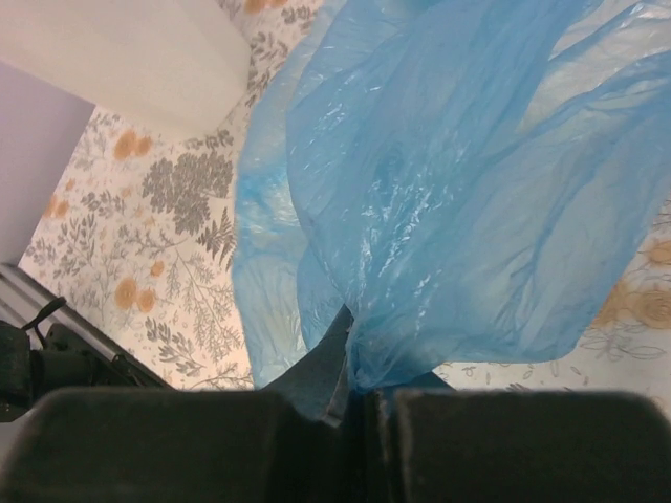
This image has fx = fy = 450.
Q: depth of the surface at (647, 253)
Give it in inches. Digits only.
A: 11.9
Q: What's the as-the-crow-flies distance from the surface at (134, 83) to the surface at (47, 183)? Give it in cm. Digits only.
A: 36.8
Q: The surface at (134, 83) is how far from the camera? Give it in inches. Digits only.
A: 18.5
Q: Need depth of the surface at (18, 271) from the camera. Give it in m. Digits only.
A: 0.700
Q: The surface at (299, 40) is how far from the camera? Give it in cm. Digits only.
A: 53.2
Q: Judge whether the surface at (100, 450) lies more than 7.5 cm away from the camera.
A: no
